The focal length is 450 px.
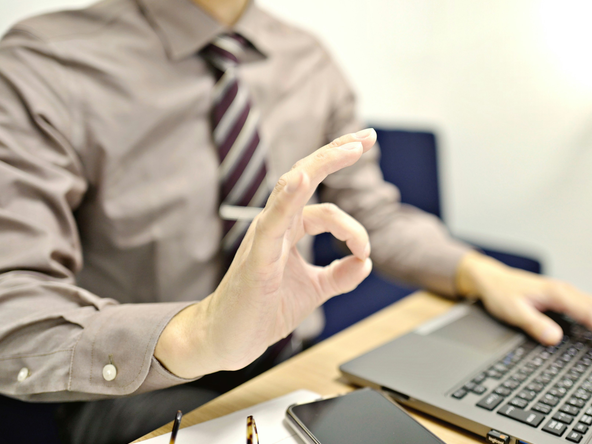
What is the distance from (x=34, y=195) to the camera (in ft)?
1.90

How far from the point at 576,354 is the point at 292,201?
47 centimetres

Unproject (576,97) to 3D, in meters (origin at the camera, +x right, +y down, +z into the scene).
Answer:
(0.63, -0.28, 0.97)

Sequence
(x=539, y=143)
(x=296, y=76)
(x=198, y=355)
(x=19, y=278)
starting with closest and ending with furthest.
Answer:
(x=198, y=355)
(x=19, y=278)
(x=296, y=76)
(x=539, y=143)

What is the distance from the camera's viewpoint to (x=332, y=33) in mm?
1480

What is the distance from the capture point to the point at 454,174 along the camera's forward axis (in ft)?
4.78

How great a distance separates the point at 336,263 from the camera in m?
0.48

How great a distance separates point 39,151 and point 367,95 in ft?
3.83

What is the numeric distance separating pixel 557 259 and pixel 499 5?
0.67m

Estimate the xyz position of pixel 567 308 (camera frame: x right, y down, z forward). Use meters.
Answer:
(0.41, 0.13, 0.65)

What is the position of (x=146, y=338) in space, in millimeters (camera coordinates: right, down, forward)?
(-150, 117, 455)

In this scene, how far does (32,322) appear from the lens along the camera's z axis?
0.47 meters

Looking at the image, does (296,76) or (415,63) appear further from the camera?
(415,63)

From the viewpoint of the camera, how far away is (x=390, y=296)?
135 cm

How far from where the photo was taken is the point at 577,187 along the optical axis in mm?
1017

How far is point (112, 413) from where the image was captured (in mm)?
533

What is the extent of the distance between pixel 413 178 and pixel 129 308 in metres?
1.16

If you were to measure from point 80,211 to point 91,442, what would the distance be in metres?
0.36

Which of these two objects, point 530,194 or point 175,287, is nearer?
point 175,287

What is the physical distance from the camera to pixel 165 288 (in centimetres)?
74

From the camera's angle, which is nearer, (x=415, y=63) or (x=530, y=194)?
(x=530, y=194)

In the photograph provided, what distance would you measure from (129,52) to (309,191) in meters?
0.53

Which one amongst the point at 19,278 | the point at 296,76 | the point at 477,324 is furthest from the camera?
the point at 296,76
